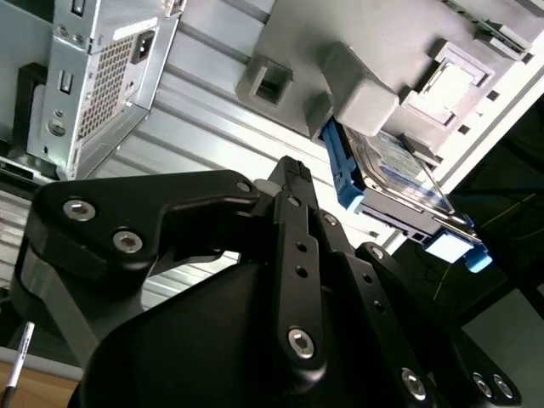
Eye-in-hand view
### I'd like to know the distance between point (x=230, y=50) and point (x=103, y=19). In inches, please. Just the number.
6.9

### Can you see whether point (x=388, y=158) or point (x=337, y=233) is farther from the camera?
point (x=388, y=158)

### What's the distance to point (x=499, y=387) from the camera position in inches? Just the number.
3.2

